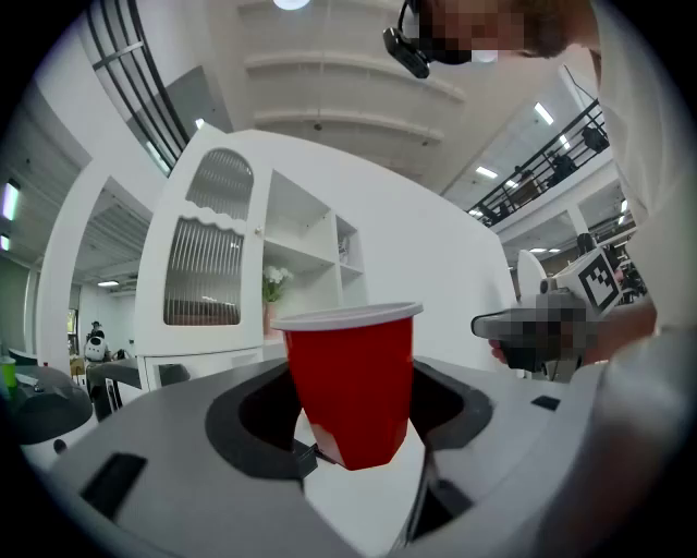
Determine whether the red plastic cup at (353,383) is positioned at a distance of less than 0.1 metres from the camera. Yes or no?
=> Yes
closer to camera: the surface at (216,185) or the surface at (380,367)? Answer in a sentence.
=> The surface at (380,367) is closest.
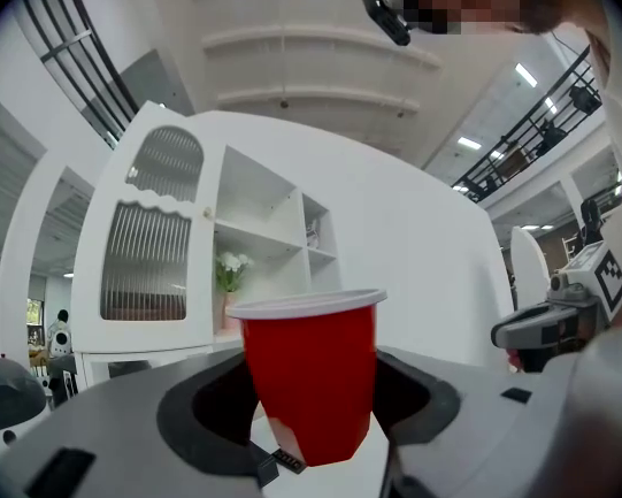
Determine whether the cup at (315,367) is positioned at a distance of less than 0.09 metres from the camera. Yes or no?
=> Yes
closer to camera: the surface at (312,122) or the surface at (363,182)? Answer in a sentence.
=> The surface at (363,182) is closest.
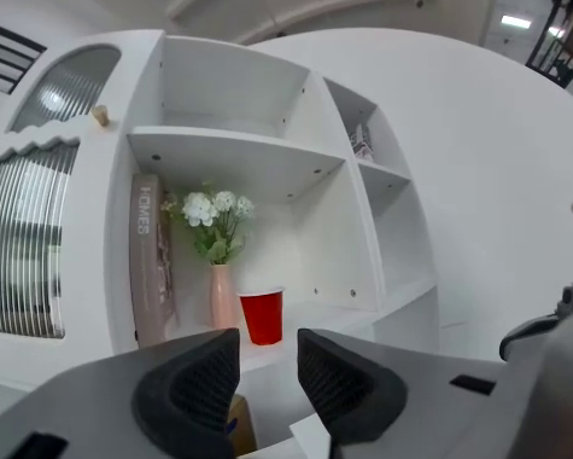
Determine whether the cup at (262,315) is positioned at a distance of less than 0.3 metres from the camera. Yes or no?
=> Yes
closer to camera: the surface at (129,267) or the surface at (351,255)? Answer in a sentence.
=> The surface at (129,267) is closest.
